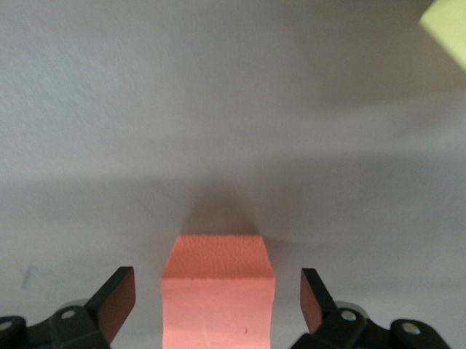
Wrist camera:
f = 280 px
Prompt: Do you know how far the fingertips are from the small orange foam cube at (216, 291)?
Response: ~2.7 cm

